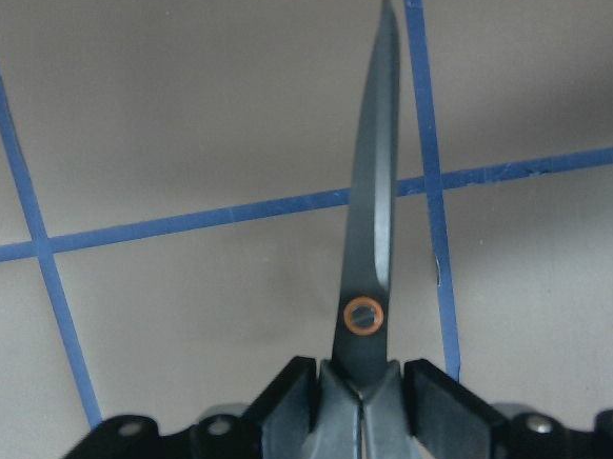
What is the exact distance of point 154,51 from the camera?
0.275 metres

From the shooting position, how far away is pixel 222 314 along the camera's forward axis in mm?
297

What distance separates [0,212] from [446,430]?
11.08 inches

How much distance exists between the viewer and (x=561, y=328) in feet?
0.971

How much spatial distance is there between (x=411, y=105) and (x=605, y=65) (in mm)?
113

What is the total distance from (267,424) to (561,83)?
0.261m

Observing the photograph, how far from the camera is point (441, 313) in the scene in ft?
0.966

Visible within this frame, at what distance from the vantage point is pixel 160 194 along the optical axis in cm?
28.6

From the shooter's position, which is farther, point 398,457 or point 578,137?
point 578,137

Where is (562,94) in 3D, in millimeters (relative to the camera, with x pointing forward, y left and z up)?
(275, -147, 77)

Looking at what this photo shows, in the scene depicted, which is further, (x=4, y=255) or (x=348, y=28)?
(x=4, y=255)

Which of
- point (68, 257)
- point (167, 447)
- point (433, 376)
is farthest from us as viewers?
point (68, 257)

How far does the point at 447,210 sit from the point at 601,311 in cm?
11.7

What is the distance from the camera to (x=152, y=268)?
29.3cm

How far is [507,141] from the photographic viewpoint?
279 mm

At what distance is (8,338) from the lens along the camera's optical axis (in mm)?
304

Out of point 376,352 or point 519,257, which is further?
point 519,257

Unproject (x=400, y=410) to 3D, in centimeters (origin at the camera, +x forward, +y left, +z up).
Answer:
(12.7, -2.5, -4.8)

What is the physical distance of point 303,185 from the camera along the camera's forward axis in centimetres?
28.5

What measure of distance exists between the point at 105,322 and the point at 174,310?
0.043m

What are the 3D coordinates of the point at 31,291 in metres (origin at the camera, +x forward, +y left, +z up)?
(0.298, 0.166, -0.037)

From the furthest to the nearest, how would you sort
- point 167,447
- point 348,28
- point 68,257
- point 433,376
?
1. point 68,257
2. point 348,28
3. point 433,376
4. point 167,447

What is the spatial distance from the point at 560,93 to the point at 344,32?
0.420ft
